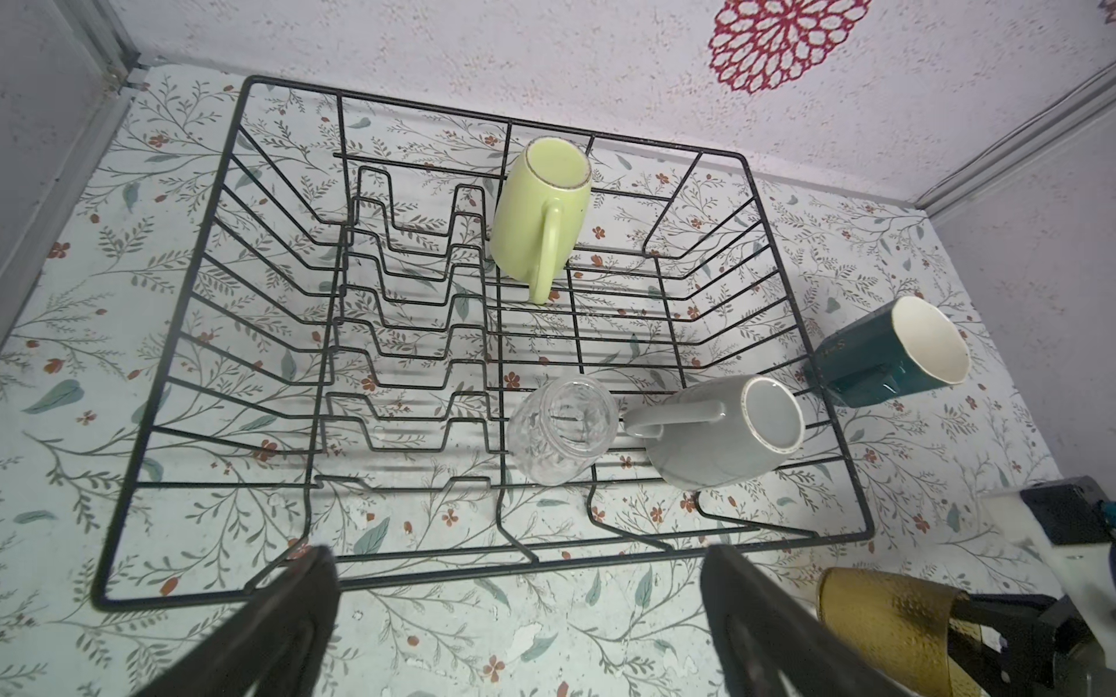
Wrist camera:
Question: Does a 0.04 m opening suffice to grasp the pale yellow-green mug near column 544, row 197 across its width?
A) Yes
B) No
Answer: B) No

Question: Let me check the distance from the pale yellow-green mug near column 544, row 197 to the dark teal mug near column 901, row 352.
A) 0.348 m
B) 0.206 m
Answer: A) 0.348 m

